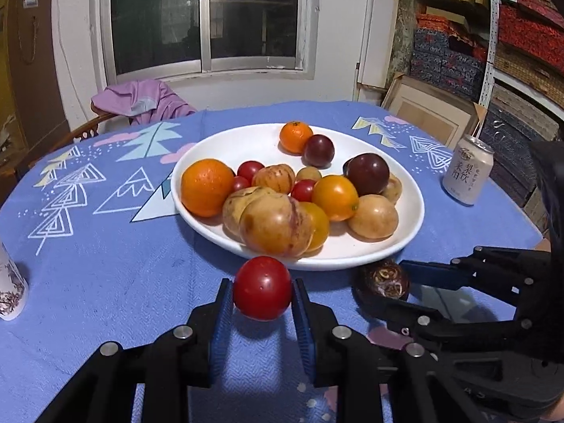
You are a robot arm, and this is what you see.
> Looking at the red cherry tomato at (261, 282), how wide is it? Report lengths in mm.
29
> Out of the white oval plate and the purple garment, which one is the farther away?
purple garment
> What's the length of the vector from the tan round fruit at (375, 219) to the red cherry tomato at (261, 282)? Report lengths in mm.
120
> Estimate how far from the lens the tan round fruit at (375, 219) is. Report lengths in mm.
184
